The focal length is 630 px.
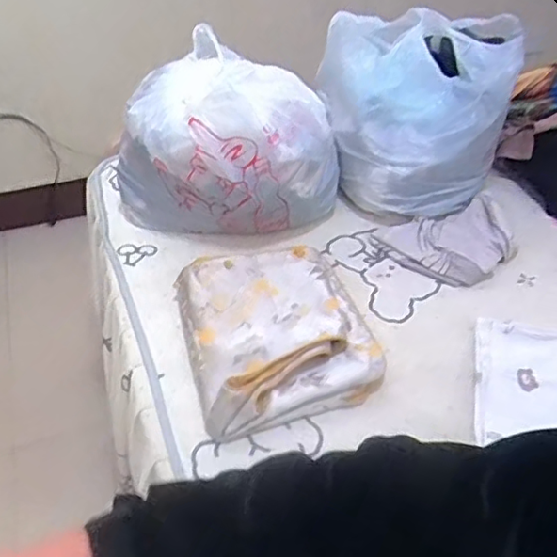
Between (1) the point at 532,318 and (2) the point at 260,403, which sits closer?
(2) the point at 260,403

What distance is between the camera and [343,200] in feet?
3.435

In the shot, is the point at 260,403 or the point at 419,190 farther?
the point at 419,190

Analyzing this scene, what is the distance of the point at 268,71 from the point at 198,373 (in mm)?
483

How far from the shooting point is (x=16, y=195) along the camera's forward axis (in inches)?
70.28

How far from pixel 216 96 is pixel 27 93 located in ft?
3.091

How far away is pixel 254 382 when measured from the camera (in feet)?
2.469

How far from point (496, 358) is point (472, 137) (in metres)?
0.460

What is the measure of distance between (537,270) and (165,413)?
0.597 meters

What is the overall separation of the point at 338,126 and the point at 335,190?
0.334ft

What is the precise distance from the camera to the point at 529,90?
1.285 meters

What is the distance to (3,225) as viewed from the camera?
178.8 centimetres

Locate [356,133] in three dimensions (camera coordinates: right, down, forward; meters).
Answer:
(0.123, -0.231, 0.999)

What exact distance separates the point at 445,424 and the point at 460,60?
0.605 metres

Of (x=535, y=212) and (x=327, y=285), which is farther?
(x=535, y=212)

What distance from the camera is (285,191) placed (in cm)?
94.6

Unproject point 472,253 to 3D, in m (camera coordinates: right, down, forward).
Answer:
(0.297, -0.038, 0.960)

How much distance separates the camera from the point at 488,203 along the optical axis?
1024mm

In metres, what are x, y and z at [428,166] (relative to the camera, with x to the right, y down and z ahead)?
(0.241, -0.181, 1.009)

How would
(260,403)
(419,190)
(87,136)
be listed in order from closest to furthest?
1. (260,403)
2. (419,190)
3. (87,136)

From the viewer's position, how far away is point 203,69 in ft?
3.085

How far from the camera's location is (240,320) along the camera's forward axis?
32.61 inches

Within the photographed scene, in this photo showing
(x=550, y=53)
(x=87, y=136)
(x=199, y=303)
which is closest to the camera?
(x=199, y=303)
